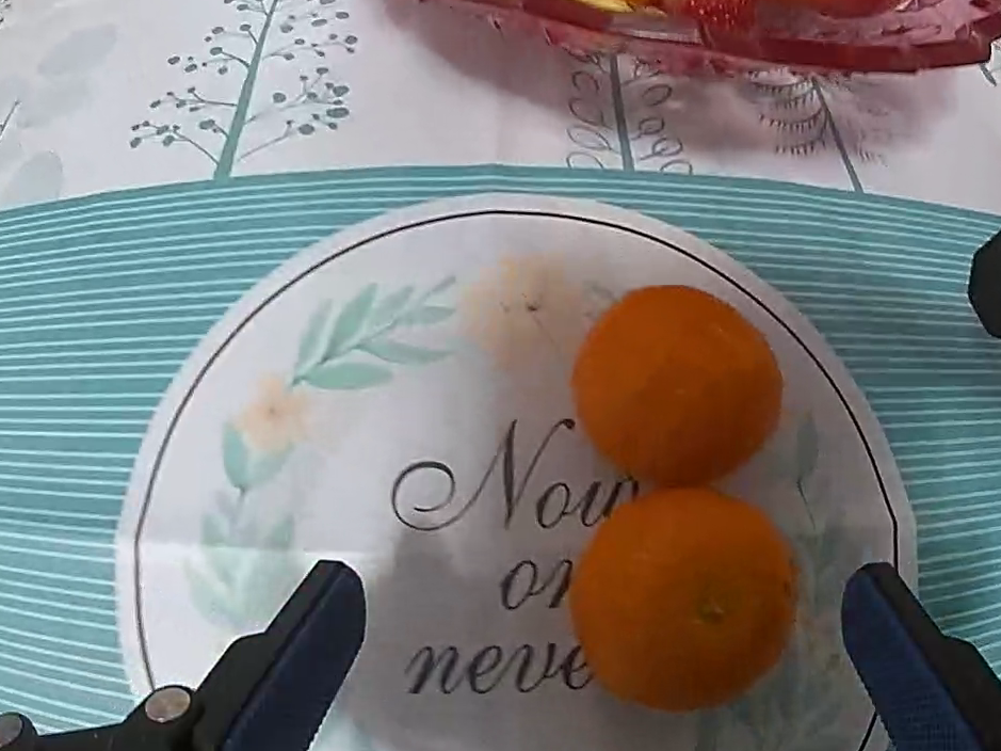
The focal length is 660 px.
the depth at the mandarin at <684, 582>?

Roughly 11.3 centimetres from the viewpoint.

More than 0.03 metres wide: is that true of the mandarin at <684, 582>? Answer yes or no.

Yes

